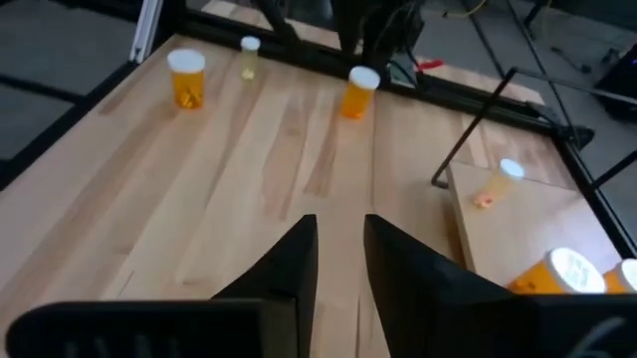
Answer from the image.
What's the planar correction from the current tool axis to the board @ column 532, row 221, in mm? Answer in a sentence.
Move 244mm to the right and 127mm down.

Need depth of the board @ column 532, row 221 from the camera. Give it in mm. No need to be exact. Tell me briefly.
378mm or so.

